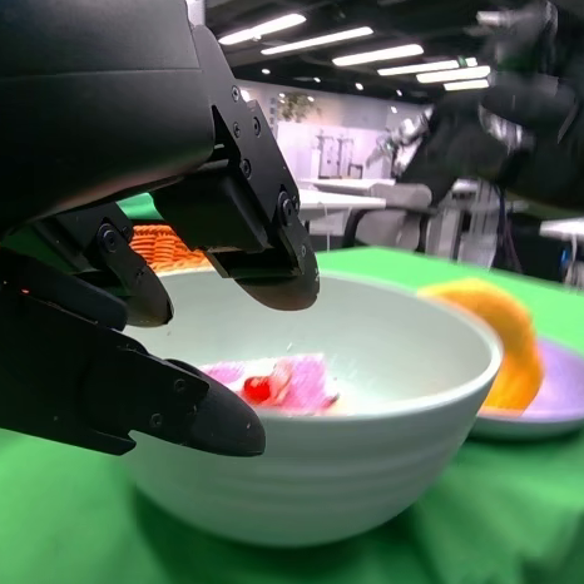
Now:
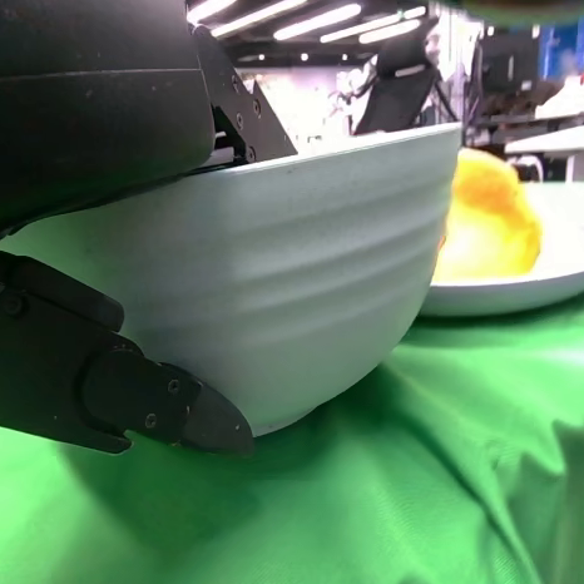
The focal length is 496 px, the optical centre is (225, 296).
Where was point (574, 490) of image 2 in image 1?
out of view
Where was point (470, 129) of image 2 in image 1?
[509, 194]
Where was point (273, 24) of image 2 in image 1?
[334, 50]
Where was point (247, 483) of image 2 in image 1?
[282, 554]
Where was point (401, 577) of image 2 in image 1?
out of view
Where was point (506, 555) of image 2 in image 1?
out of view
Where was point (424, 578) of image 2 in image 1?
out of view
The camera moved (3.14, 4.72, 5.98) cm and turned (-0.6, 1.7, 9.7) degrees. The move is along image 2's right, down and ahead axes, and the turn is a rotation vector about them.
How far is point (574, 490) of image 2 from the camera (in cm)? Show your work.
In image 1: out of view, so can't triangulate
Estimated depth ≈ 15.4 cm
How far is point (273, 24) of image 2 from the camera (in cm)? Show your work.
In image 1: (334, 50)
Lens distortion: small
With the camera's turn undone = (334, 50) rotated by (0.6, -1.7, -9.7) degrees = (276, 31)
Shift in y = 31 - 24 = 7 px, too small to triangulate
Estimated depth ≈ 485.4 cm
